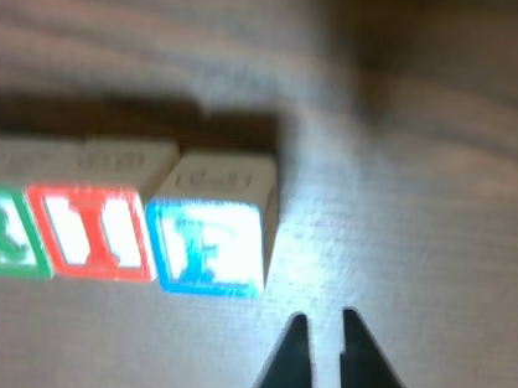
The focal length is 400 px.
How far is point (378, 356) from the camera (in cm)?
7.0
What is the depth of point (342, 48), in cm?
10.8
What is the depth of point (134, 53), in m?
0.112
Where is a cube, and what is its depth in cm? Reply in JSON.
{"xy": [212, 208], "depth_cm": 10.0}
